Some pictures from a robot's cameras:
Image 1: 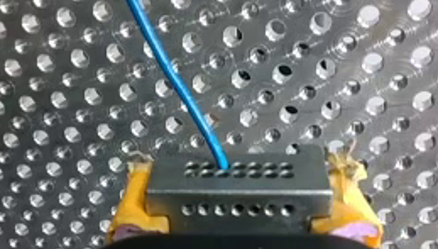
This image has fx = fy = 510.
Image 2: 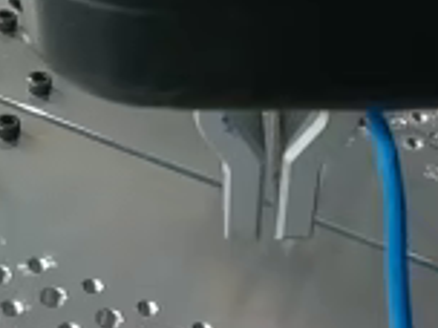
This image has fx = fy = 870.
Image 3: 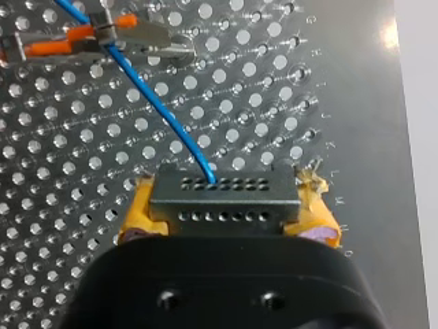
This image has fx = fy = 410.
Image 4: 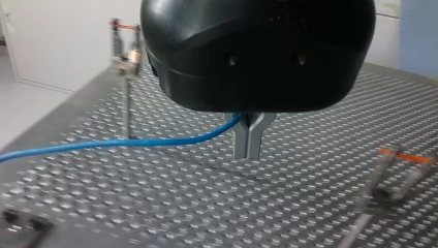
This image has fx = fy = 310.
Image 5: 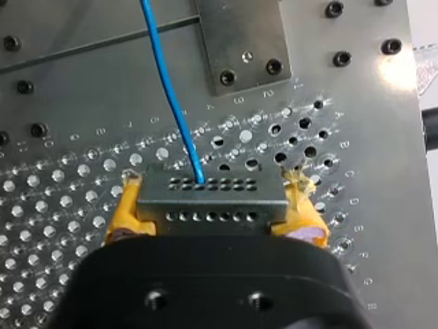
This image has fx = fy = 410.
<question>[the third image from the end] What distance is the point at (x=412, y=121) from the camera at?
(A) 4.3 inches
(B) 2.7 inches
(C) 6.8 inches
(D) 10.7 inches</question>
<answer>D</answer>
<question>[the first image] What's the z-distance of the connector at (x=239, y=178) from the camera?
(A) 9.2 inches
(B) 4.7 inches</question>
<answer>B</answer>
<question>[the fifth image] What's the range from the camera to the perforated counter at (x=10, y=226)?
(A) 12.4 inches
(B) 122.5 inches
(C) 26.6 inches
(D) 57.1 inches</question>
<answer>A</answer>
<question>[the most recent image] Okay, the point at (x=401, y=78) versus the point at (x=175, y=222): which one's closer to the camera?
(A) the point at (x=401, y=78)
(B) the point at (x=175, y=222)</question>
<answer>B</answer>
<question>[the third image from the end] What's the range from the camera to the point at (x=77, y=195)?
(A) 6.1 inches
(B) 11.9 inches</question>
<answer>B</answer>
